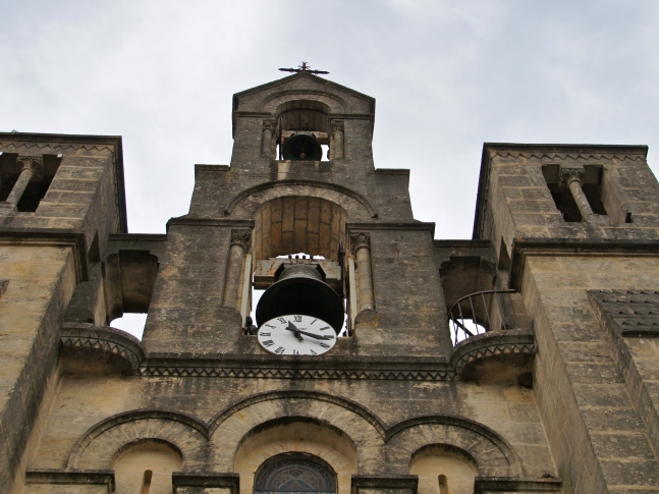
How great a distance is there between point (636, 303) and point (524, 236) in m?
2.31

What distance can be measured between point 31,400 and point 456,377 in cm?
533

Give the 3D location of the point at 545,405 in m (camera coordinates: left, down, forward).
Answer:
(-2.65, 1.95, 12.28)

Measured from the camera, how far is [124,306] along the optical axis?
17.2m

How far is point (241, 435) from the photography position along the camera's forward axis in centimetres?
1184

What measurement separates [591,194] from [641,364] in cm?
693

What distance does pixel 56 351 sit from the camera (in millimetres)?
12766

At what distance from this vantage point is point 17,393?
1107 centimetres

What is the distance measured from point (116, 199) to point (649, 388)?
10.4m

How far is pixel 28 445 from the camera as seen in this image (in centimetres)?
1128

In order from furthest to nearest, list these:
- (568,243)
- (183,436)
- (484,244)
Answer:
(484,244), (568,243), (183,436)

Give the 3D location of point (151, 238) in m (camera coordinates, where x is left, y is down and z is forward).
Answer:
(3.02, -0.14, 16.83)

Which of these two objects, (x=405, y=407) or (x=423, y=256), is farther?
(x=423, y=256)

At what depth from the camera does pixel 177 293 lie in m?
14.8

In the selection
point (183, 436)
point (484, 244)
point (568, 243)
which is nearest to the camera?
point (183, 436)

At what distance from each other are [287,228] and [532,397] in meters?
6.80

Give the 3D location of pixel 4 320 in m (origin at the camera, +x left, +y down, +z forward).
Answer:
(3.98, 0.90, 12.16)

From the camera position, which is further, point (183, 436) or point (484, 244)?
point (484, 244)

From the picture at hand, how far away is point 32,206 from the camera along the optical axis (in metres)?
18.1

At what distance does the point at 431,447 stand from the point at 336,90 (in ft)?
41.1

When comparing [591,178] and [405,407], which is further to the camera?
[591,178]

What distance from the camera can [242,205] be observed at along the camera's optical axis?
1763 cm

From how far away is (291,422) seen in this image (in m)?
12.2
